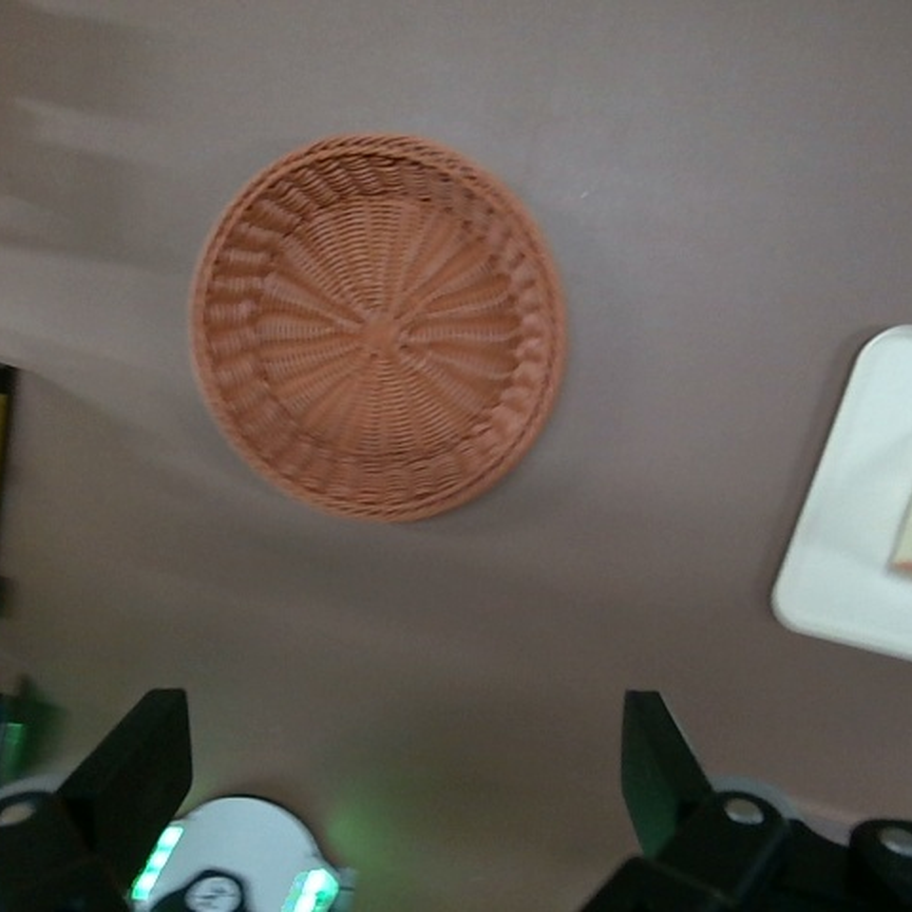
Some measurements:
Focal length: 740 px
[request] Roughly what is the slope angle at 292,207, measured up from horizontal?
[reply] 54 degrees
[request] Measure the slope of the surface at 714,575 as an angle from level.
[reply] 0 degrees
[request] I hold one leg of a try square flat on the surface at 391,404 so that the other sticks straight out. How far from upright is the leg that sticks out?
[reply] 2 degrees
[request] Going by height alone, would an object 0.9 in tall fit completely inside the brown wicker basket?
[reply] Yes
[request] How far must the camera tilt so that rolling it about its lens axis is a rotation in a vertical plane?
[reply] 77 degrees
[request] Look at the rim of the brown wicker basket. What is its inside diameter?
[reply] 10.9 in
